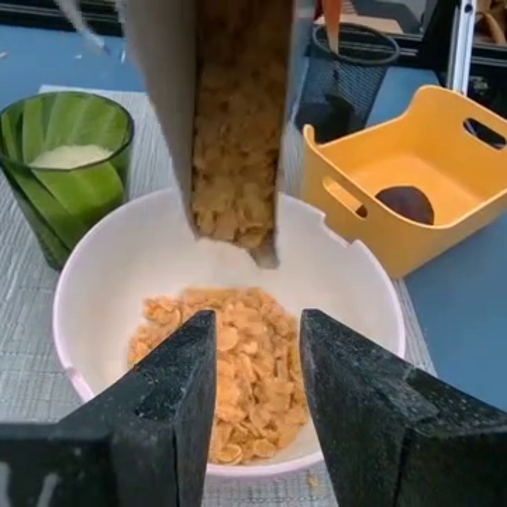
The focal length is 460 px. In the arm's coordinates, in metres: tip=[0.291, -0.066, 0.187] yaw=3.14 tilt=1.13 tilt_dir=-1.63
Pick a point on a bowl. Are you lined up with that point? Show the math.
Bowl: pixel (140, 258)
Spot straight below the gripper: (218, 478)
Gap right in the image ≈ -0.048 m
Gap up in the image ≈ 0.144 m
Image right, in the arm's axes = (cos(yaw), sin(yaw)) = (cos(3.14), sin(3.14)) = (-1.000, 0.002)
Image up, in the arm's axes = (-sin(yaw), cos(yaw)) = (-0.002, -1.000)
Move = gap right * image right + gap up * image up = -0.048 * (-1.000, 0.002) + 0.144 * (-0.002, -1.000) = (0.048, -0.144) m
Target = tip + move = (0.291, -0.066) + (0.048, -0.144) = (0.339, -0.210) m
Length of the move = sqrt(0.048^2 + (-0.144)^2) = 0.152 m
Lined up (within 0.02 m)? 0.152 >= 0.02, so no
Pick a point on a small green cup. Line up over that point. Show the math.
Small green cup: pixel (68, 197)
Spot straight below the gripper: (218, 478)
Gap right in the image ≈ -0.093 m
Gap up in the image ≈ 0.158 m
Image right, in the arm's axes = (cos(yaw), sin(yaw)) = (cos(3.14), sin(3.14)) = (-1.000, 0.002)
Image up, in the arm's axes = (-sin(yaw), cos(yaw)) = (-0.002, -1.000)
Move = gap right * image right + gap up * image up = -0.093 * (-1.000, 0.002) + 0.158 * (-0.002, -1.000) = (0.093, -0.158) m
Target = tip + move = (0.291, -0.066) + (0.093, -0.158) = (0.384, -0.224) m
Length of the move = sqrt(0.093^2 + (-0.158)^2) = 0.183 m
Lined up already (within 0.02 m)? 0.183 >= 0.02, so no
